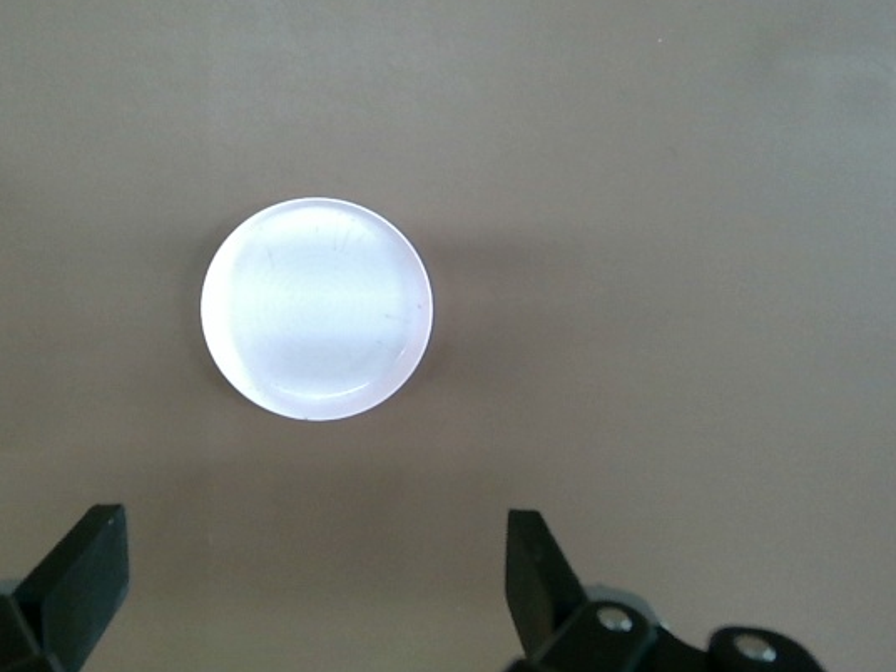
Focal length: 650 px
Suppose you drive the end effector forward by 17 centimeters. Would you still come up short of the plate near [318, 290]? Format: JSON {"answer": true}
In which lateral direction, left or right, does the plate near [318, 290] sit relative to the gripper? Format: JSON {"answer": "left"}
